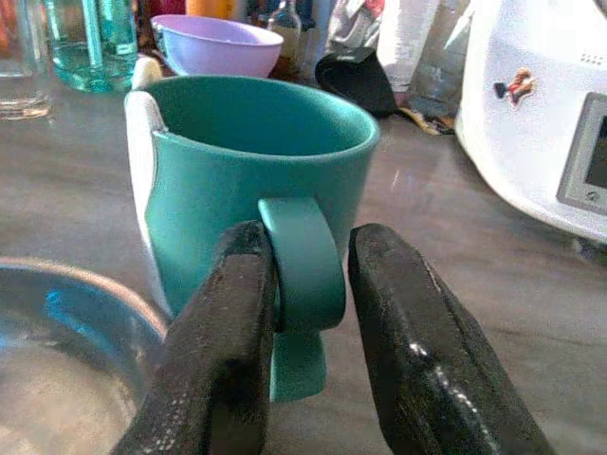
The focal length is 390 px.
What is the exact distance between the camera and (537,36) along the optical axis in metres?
0.28

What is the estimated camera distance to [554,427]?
142 millimetres

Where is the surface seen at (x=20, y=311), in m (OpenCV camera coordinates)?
(-0.099, 0.031, 0.134)

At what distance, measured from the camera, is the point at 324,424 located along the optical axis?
122 millimetres

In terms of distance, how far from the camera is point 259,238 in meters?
0.09

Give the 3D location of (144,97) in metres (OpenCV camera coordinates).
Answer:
(-0.047, -0.037, 0.113)

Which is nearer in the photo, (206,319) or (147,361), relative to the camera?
(206,319)

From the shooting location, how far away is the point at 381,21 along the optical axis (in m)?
0.44

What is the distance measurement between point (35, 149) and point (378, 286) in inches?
10.91

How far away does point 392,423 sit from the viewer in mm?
65

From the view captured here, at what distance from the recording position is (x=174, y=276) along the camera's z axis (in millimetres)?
129

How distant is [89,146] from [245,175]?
0.22m

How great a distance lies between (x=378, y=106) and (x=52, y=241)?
0.35 m

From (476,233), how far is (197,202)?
8.06 inches

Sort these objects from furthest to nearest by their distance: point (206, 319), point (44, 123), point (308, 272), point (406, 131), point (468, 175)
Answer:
point (406, 131)
point (468, 175)
point (44, 123)
point (308, 272)
point (206, 319)

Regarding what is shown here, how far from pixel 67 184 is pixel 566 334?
0.28 metres

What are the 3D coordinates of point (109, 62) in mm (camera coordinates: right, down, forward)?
(-179, -149, 353)

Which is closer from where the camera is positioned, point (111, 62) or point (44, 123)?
point (44, 123)

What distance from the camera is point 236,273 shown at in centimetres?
7.1

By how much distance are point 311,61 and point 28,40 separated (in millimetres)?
316

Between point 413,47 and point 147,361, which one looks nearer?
point 147,361

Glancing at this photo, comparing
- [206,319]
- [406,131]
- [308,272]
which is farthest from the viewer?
[406,131]

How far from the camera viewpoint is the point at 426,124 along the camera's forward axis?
43.2 centimetres
